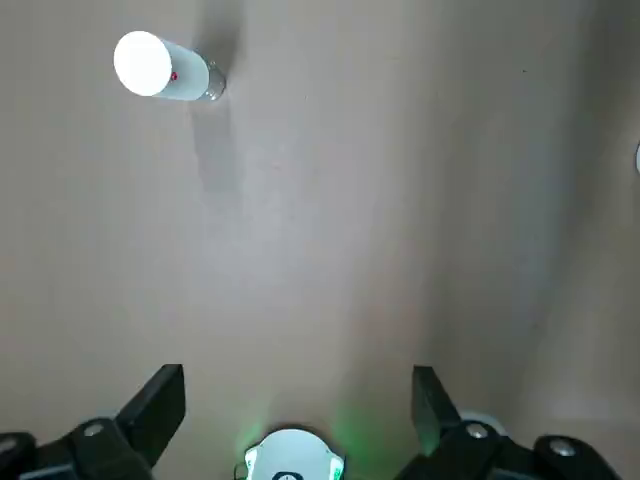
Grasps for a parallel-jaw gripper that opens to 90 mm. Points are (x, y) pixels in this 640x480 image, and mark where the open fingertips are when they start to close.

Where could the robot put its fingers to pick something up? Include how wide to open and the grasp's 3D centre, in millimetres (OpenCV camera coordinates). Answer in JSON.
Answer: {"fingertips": [[152, 106], [162, 28]], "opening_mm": 80, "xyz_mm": [-175, -189, 411]}

